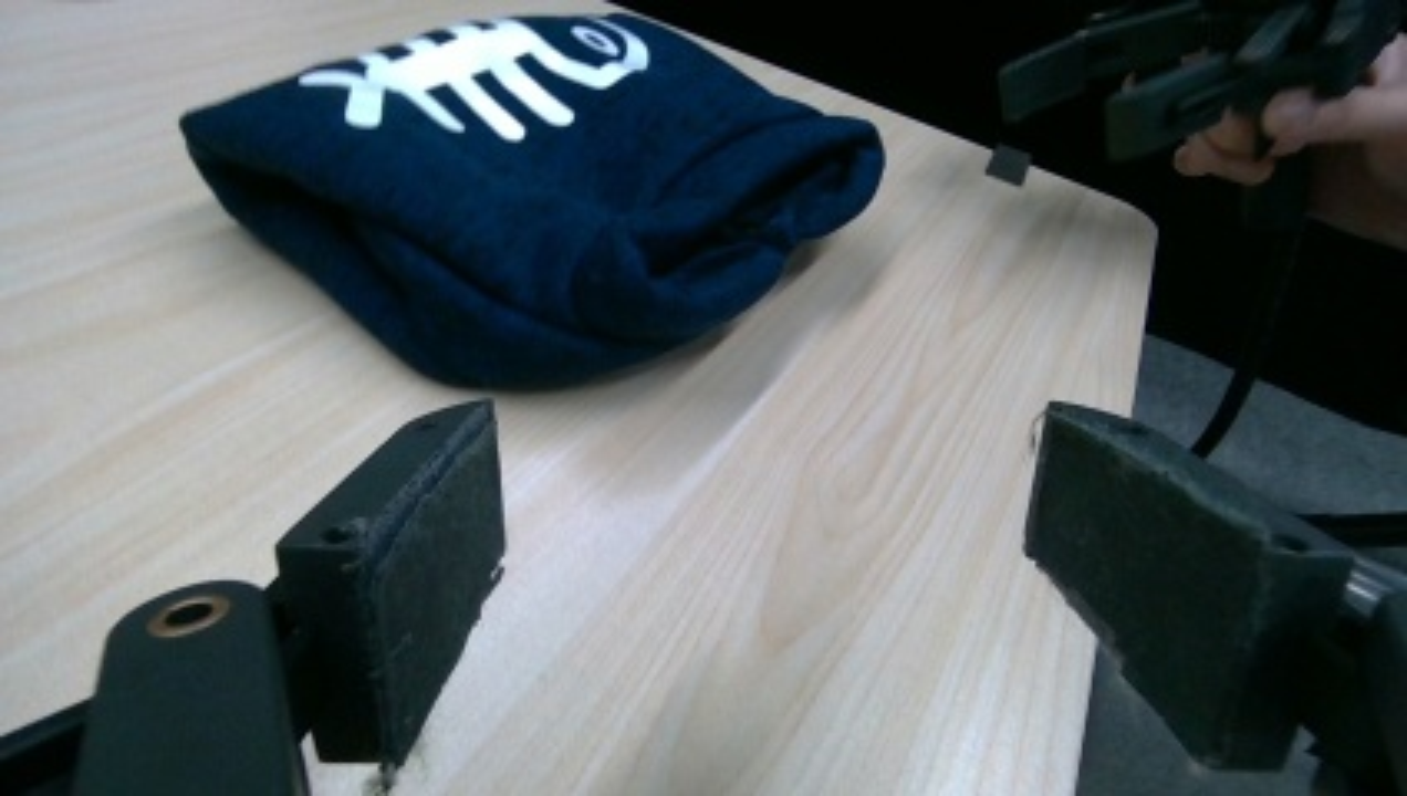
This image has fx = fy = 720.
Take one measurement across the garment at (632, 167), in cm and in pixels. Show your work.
Physical size ≈ 19.4 cm
Endpoints: (303, 268), (817, 111)
Apparent size = √((817 − 303)² + (268 − 111)²) = 537 px
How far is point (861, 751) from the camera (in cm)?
14.9
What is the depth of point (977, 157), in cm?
40.4
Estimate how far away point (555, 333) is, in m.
0.191
